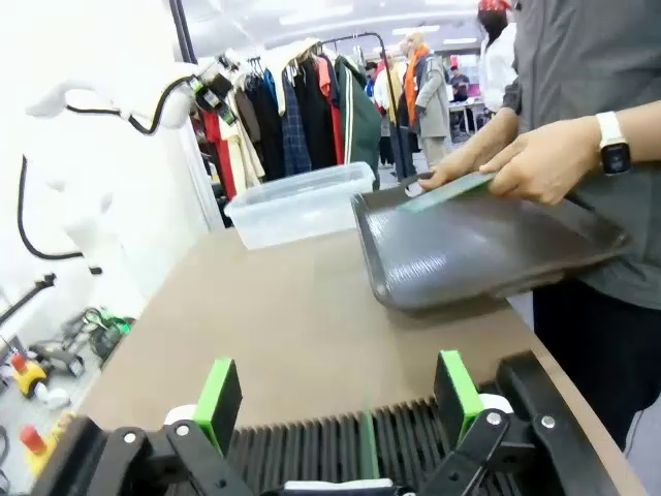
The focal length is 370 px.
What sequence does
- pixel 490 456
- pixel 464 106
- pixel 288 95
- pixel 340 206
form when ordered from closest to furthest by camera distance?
pixel 490 456, pixel 340 206, pixel 288 95, pixel 464 106

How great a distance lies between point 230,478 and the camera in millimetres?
78

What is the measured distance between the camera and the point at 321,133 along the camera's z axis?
185.4cm

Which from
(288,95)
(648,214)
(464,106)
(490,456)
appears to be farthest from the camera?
(464,106)

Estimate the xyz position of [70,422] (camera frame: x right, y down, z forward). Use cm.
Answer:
(-29.3, 18.6, 31.5)

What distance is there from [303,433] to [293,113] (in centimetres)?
174.9

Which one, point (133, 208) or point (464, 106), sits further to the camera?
point (464, 106)

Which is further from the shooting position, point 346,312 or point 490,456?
point 346,312

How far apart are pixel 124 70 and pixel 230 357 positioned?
80.8 cm

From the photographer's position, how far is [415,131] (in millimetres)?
3222

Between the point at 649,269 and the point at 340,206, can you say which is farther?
the point at 340,206

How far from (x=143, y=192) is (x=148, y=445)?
6.793ft

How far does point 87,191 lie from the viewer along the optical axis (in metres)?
0.805

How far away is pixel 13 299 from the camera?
1002 mm

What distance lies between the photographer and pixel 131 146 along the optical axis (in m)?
1.765

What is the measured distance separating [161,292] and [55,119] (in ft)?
1.936

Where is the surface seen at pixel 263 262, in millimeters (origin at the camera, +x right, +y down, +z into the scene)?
(-135, 13, 733)

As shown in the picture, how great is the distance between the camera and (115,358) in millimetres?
516

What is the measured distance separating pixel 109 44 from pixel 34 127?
4.103 ft

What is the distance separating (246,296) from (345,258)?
18.7 centimetres

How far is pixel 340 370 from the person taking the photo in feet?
1.294

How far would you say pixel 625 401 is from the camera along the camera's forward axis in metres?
0.411

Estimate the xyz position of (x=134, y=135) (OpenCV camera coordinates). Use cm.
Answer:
(-106.0, -65.0, 174.4)
